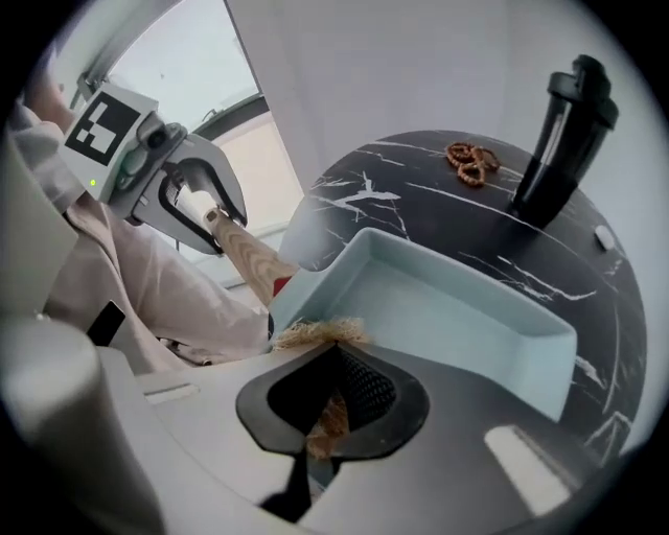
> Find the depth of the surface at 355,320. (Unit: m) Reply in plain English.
It's roughly 0.123 m from the lens.
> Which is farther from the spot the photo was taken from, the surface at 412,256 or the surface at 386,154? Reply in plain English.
The surface at 386,154 is the farther one.
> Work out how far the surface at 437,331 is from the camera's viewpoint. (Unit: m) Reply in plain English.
0.104 m or so.
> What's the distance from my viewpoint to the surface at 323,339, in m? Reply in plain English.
I'd estimate 0.116 m.
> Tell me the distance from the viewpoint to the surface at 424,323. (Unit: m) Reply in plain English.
0.110 m.
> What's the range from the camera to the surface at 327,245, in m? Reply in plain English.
Somewhere near 0.176 m.
